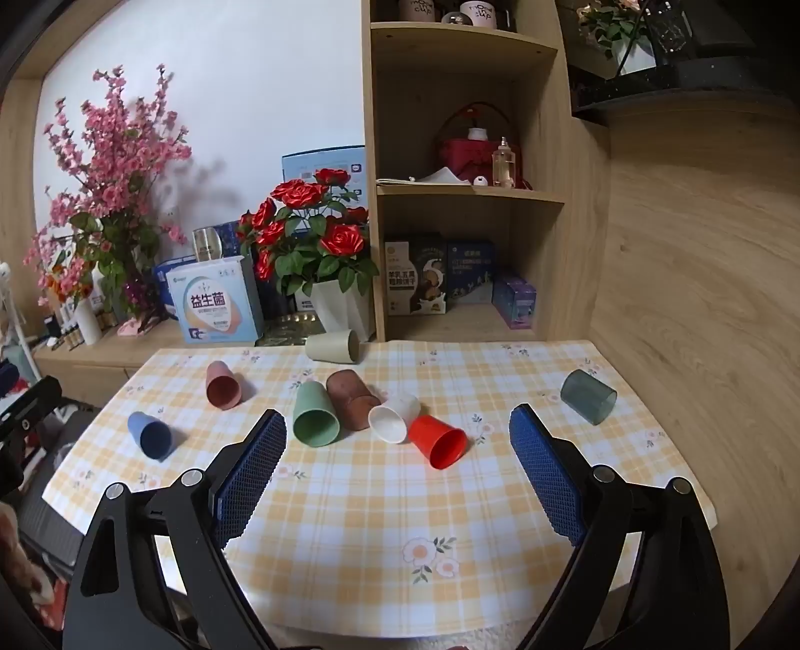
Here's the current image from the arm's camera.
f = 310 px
- If the blue cup near (151, 434) tows the red cup near (429, 436) behind it, which way is the pair heading in the image, right or left?
= left
- To set a cup at the far left of the pair in the image, next to which object should it go, the red cup near (429, 436) or the blue cup near (151, 434)?
= the blue cup
